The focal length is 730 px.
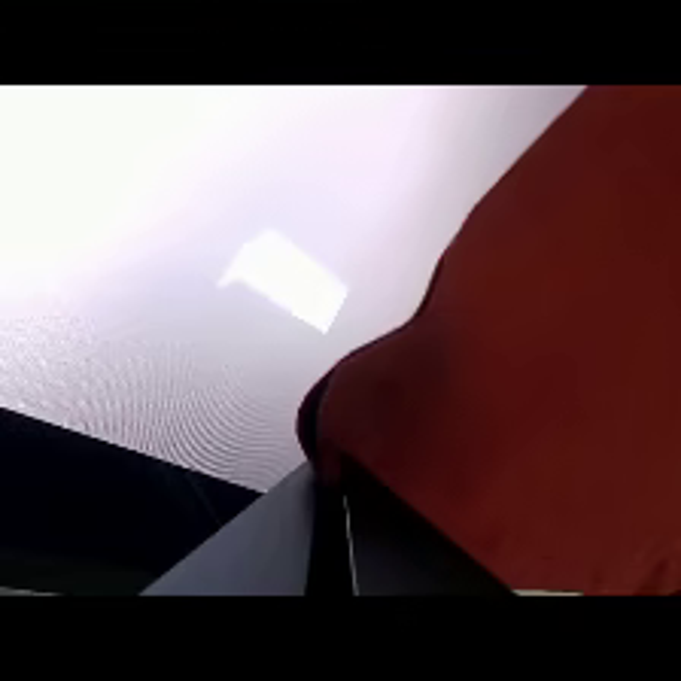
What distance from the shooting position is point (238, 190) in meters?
0.193

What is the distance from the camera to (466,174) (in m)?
0.235

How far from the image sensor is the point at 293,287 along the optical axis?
0.730 feet

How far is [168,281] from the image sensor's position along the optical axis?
19.8 centimetres

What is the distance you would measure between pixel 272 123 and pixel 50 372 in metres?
0.087

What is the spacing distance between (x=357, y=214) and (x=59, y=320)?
91 mm

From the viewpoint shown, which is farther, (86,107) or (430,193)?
(430,193)

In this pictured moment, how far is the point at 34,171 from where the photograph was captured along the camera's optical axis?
0.162 metres

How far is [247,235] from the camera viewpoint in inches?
8.00

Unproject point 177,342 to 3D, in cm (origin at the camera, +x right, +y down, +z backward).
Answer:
(-4.0, -0.3, -21.0)

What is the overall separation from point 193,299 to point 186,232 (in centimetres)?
2.1

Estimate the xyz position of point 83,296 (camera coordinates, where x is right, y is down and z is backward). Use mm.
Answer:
(-60, -14, -187)

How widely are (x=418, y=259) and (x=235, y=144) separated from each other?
0.084m

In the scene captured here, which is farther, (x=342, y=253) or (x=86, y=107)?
(x=342, y=253)

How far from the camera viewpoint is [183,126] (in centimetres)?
17.4

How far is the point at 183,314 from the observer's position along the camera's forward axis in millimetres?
206

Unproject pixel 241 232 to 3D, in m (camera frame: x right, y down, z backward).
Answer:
(-0.021, -0.033, -0.201)

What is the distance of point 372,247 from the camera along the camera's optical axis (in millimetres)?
231

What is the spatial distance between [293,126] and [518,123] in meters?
0.085

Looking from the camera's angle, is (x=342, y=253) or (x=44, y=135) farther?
(x=342, y=253)

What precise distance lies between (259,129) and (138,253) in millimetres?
45
